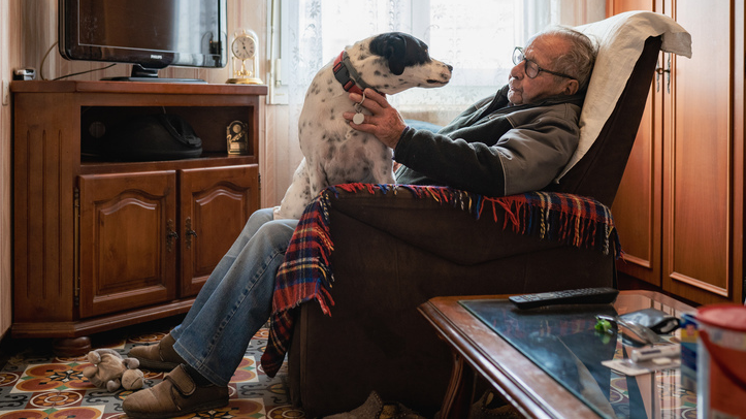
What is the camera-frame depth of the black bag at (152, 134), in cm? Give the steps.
Edges: (104, 144), (201, 140)
Real size parallel to the image plane: about 35.4 cm
Size in the image = sqrt((201 - 104)^2 + (144 - 140)^2) = 97 px
Focal length: about 650 px
Distance = focal length * real size / size in the image = 650 * 35.4 / 97 = 237.2 cm
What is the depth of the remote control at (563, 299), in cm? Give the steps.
Edges: (509, 301), (617, 294)
Real size parallel to the image plane: about 19.3 cm
Size in the image = sqrt((617 - 509)^2 + (301 - 294)^2) = 108 px
Distance = focal length * real size / size in the image = 650 * 19.3 / 108 = 116.2 cm
